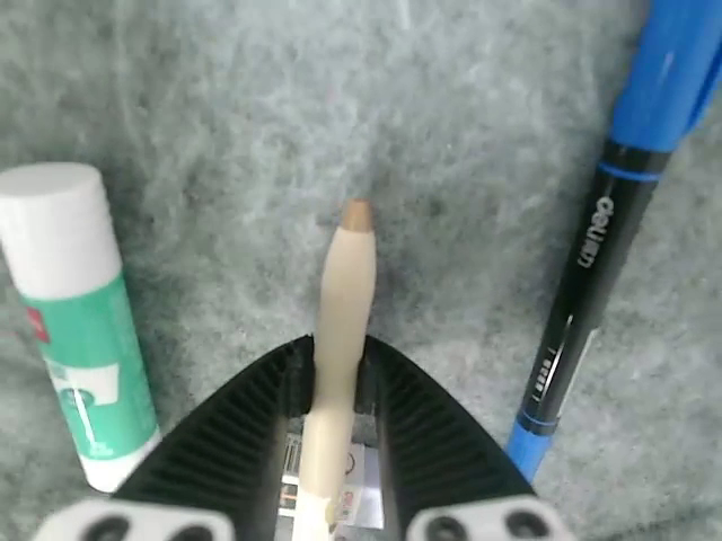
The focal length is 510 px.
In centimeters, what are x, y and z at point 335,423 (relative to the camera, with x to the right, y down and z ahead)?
(-0.9, 3.7, 12.4)

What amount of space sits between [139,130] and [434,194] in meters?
0.065

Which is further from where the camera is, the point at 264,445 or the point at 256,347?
the point at 256,347

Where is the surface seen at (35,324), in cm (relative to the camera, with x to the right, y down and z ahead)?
(-7.2, 1.1, 10.9)

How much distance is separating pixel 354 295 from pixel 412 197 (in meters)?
0.025

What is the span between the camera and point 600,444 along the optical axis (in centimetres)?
14.8

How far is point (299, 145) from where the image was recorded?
0.354ft

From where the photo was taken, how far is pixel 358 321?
0.113m

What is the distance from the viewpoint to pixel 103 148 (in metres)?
0.111

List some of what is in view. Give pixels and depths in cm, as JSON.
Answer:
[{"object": "blue pen", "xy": [616, 213], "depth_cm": 10.1}, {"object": "green-and-white glue stick", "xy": [79, 327], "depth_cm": 11.0}, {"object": "wooden pencil", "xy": [345, 281], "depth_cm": 10.7}]

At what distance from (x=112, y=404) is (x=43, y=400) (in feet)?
0.147

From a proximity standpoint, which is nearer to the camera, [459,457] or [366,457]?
[459,457]

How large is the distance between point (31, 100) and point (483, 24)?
0.093 m

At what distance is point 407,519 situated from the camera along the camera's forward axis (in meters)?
0.080

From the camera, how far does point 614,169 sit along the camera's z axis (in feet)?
0.324

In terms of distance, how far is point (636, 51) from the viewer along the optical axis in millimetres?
93

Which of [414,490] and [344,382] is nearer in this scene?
[414,490]

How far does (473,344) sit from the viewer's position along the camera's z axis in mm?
133
